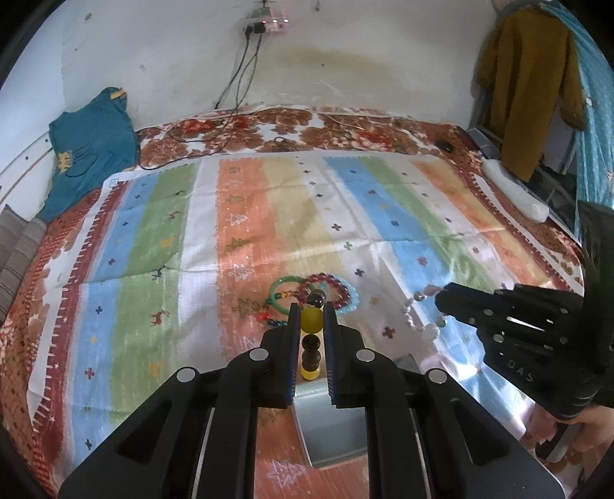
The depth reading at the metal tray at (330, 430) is 0.217 m.
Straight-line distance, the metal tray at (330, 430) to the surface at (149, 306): 0.308 m.
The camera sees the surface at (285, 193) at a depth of 0.528 m.
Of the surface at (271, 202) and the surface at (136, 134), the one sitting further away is the surface at (136, 134).
